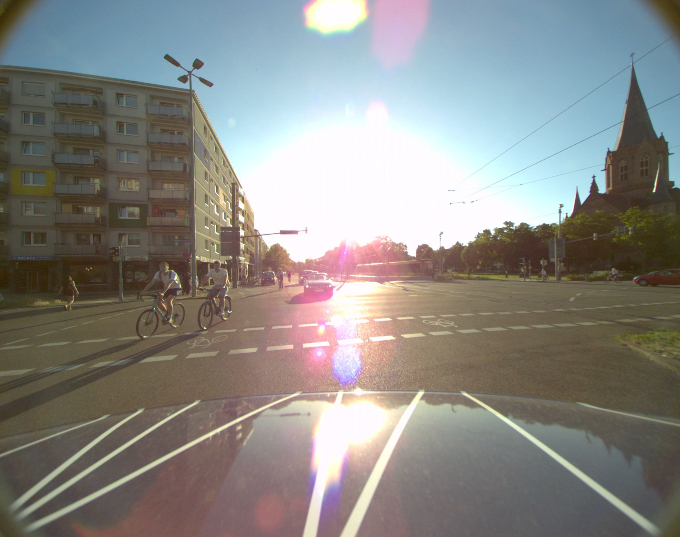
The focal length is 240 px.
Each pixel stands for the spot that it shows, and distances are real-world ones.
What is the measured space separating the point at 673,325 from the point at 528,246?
81287 mm

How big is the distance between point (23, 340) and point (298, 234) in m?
22.3

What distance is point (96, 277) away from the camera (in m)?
25.9

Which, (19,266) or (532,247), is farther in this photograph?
(532,247)

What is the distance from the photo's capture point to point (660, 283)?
19.5 metres

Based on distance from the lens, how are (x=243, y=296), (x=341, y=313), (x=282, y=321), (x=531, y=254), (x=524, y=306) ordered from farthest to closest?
(x=531, y=254) → (x=243, y=296) → (x=524, y=306) → (x=341, y=313) → (x=282, y=321)

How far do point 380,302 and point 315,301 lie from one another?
3.37 m

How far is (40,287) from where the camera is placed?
24.4 m

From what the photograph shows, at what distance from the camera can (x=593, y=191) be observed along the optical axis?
7437 centimetres

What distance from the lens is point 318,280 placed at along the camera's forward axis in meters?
15.1

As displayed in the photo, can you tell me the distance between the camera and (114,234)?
23.6m

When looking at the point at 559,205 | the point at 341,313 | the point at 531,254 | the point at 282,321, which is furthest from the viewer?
the point at 531,254

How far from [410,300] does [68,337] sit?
1213cm

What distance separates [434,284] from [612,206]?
86.7 metres

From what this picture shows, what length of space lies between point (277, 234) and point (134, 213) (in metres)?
14.3

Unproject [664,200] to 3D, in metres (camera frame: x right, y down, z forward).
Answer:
(88.10, -19.17, 65.12)

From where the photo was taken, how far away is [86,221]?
2231cm

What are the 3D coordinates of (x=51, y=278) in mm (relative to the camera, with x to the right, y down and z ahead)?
(-30697, 731, 25281)

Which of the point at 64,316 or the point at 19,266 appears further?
the point at 19,266

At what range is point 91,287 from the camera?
2575 centimetres

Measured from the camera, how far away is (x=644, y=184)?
73036 millimetres

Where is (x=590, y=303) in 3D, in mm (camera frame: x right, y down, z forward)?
(10483, 1366, 10044)

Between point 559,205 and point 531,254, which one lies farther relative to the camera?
point 531,254
